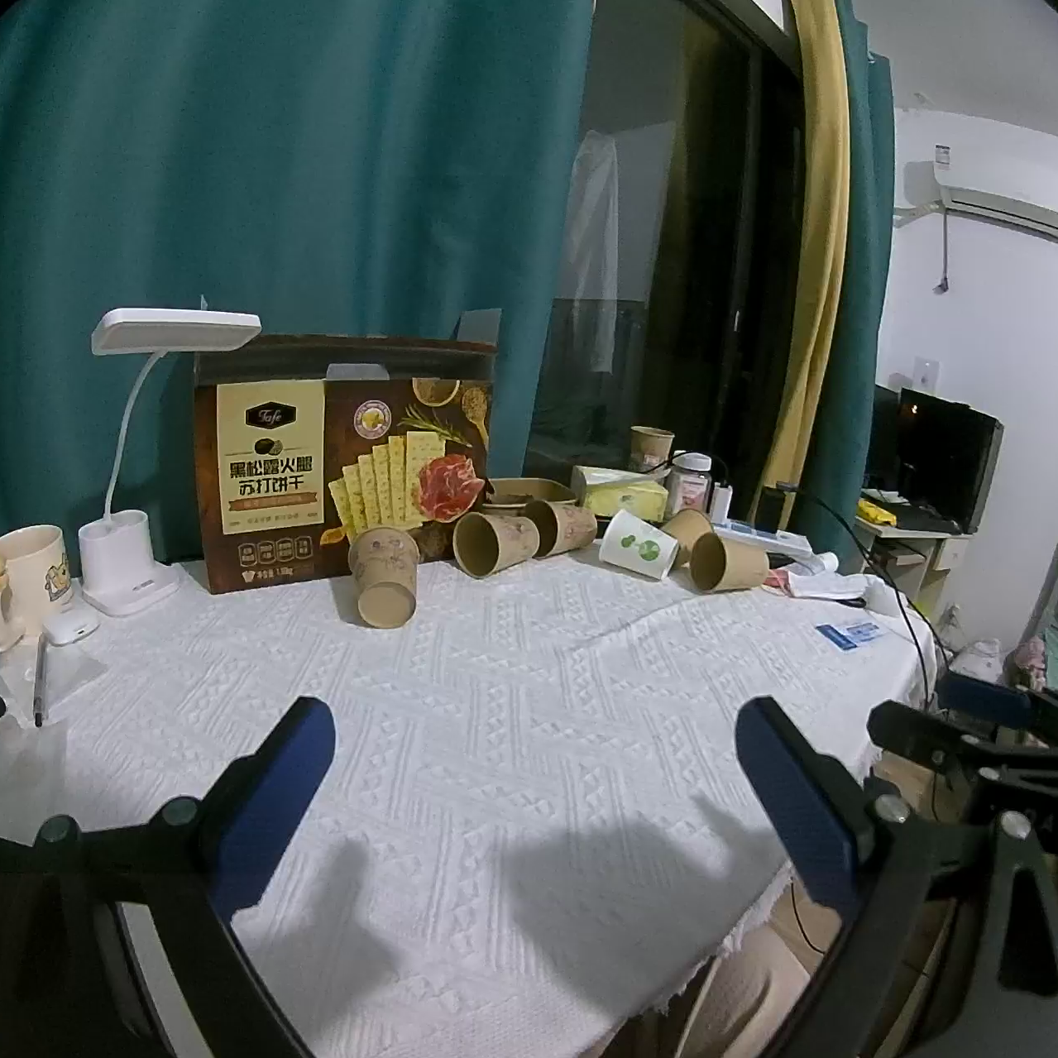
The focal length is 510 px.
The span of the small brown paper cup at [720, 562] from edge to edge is 5.9 cm.
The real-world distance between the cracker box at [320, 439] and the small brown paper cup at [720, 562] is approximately 46.5 cm.
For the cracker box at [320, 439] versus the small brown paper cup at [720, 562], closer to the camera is the cracker box.
